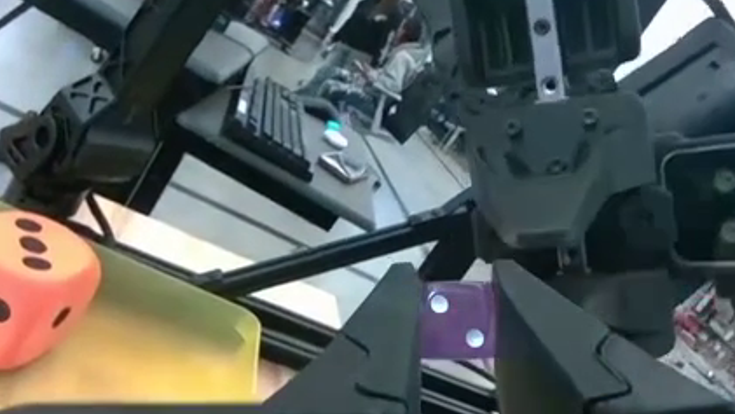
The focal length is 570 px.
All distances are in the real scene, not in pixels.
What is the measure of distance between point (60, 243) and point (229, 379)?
0.17 m

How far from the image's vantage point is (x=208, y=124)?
902mm

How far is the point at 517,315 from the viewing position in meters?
0.08

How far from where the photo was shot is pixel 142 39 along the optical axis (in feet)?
1.45

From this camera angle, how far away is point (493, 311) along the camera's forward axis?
0.10m

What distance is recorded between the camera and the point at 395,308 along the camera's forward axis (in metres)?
0.08

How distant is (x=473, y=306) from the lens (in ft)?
0.33

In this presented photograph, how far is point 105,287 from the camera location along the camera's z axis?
19.83 inches

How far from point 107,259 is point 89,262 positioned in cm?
6.6

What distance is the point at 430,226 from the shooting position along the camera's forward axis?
56.7 cm

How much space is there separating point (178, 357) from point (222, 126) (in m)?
0.48

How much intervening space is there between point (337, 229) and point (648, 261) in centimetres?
77.8

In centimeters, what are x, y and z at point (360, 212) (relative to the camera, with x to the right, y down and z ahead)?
(-1.0, 0.8, 96.9)

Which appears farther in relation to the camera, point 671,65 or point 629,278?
point 671,65

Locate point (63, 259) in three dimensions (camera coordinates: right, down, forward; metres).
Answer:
(-0.215, 0.037, 0.417)

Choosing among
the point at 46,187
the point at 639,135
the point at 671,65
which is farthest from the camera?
the point at 46,187

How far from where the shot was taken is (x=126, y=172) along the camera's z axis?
1.646ft

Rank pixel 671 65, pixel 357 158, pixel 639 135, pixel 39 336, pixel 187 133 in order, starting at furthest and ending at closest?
pixel 357 158, pixel 187 133, pixel 39 336, pixel 671 65, pixel 639 135

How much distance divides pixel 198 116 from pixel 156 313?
1.539 ft

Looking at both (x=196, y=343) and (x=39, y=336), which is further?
(x=196, y=343)

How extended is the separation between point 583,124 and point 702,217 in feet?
0.21

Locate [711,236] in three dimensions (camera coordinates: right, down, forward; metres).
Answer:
(0.126, 0.011, 0.198)

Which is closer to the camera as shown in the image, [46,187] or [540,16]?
[540,16]
